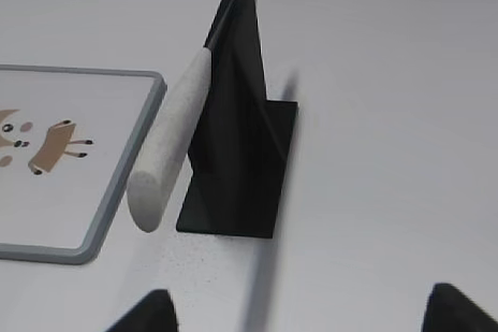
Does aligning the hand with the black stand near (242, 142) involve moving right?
Nope.
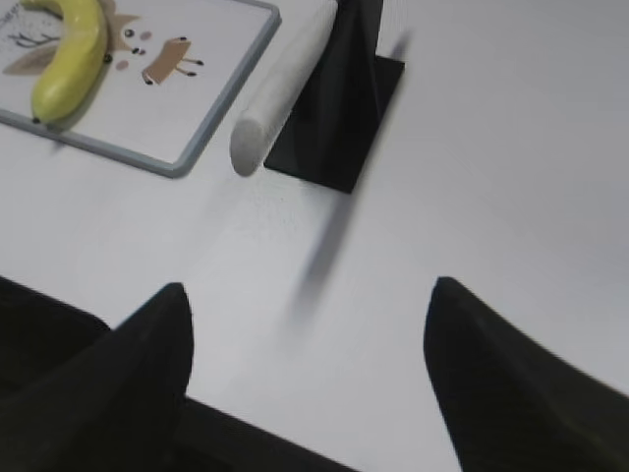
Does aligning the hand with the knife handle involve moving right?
Nope.
